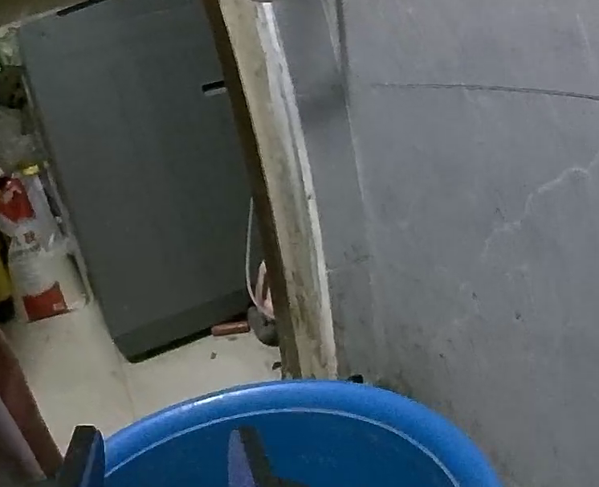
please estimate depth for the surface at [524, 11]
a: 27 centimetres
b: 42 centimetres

b: 42 centimetres

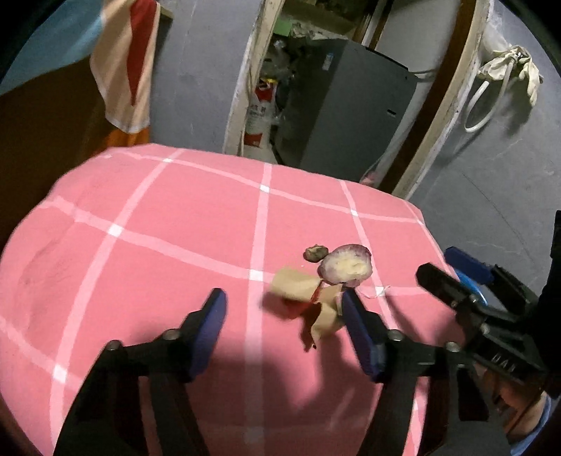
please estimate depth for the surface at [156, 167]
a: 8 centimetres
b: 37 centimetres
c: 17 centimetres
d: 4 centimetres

c: 17 centimetres

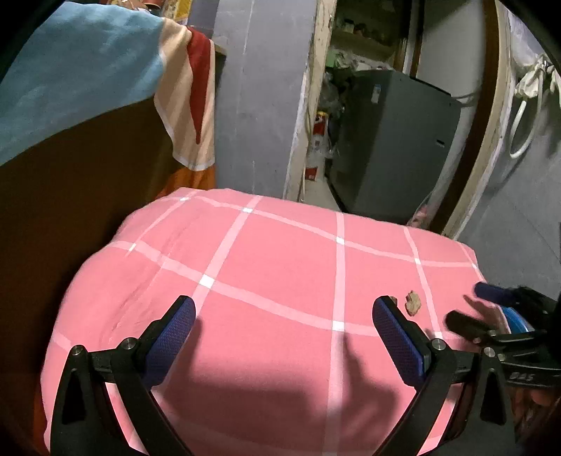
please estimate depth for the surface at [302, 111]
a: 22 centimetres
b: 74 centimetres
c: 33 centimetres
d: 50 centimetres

d: 50 centimetres

